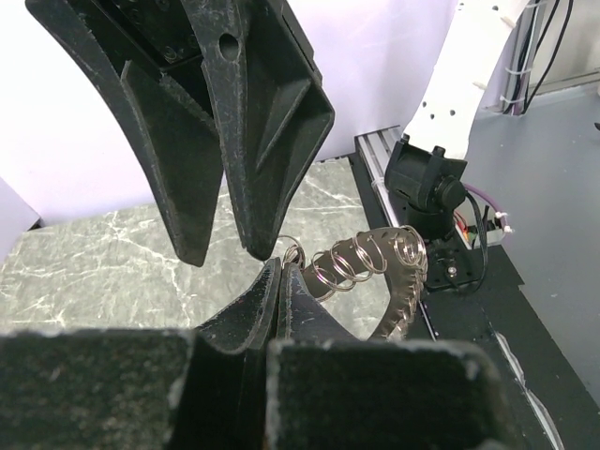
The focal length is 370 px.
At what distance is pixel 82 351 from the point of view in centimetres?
3.3

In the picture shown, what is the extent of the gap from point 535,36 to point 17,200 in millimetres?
1027

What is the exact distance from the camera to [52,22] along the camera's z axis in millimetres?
139

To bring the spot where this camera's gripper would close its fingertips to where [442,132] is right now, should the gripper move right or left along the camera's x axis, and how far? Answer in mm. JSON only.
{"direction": "right", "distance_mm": 165}

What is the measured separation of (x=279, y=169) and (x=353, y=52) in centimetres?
55.9

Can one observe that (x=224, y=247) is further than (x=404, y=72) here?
No

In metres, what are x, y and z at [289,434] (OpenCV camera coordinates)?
(-0.001, 0.016, 0.028)

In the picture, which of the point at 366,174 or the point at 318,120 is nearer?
the point at 318,120

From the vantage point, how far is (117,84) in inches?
5.76

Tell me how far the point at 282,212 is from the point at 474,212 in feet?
1.349

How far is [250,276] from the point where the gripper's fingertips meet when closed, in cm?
41.1

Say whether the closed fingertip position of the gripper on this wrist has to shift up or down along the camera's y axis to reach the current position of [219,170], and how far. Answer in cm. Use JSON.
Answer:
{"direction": "up", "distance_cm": 4.6}

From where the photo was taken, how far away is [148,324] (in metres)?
0.527

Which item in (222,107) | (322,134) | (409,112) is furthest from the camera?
(409,112)

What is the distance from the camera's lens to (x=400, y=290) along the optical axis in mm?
185

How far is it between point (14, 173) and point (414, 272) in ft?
2.778

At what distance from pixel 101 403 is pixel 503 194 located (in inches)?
24.33

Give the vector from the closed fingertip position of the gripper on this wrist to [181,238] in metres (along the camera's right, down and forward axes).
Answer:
(-0.046, -0.013, 0.013)

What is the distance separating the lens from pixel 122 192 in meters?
0.783

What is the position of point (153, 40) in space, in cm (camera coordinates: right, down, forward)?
(-5.7, -7.3, 14.3)

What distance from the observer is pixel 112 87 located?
5.84 inches

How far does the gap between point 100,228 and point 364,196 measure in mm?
516

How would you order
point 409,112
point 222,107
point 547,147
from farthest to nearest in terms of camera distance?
point 409,112, point 547,147, point 222,107

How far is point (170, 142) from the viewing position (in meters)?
0.159

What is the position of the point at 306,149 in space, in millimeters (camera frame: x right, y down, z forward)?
(3, -36, 169)

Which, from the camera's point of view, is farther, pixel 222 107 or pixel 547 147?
pixel 547 147

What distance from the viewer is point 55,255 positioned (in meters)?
0.690
